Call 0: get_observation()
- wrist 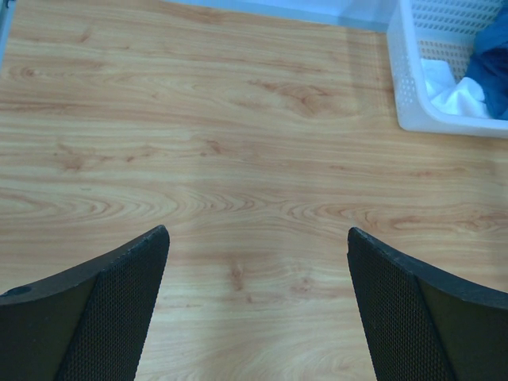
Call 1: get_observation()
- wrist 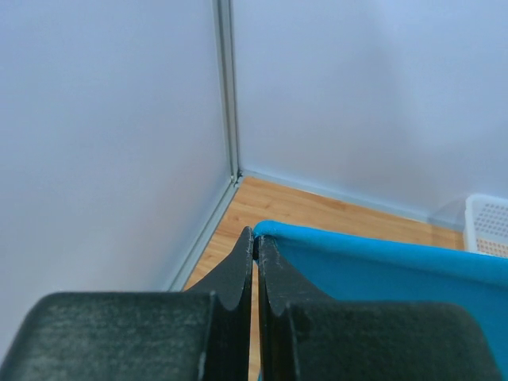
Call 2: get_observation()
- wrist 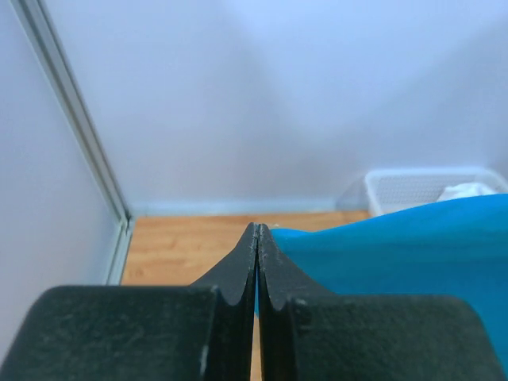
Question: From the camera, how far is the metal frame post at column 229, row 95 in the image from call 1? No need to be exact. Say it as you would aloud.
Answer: seven hundred thirty-one millimetres

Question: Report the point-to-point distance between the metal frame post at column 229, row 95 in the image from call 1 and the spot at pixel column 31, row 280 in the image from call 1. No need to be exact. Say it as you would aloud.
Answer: five hundred thirty-three millimetres

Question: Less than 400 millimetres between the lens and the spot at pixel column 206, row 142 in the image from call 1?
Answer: no

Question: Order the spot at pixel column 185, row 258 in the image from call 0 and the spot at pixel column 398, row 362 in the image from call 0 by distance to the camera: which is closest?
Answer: the spot at pixel column 398, row 362 in the image from call 0

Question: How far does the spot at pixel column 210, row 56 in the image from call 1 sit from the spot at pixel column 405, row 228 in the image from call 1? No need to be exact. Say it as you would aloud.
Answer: six hundred seven millimetres

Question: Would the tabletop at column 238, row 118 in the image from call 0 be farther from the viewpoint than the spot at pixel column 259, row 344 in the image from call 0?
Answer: yes

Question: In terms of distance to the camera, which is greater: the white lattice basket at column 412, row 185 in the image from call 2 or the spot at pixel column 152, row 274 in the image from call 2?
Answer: the white lattice basket at column 412, row 185 in the image from call 2

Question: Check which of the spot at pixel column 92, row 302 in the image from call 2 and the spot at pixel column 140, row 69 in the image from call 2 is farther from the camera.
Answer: the spot at pixel column 140, row 69 in the image from call 2

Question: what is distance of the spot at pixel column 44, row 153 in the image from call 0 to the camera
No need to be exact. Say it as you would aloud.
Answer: three hundred ninety-one millimetres

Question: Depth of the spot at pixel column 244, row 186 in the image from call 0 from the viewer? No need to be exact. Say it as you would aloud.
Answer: four hundred twenty-eight millimetres

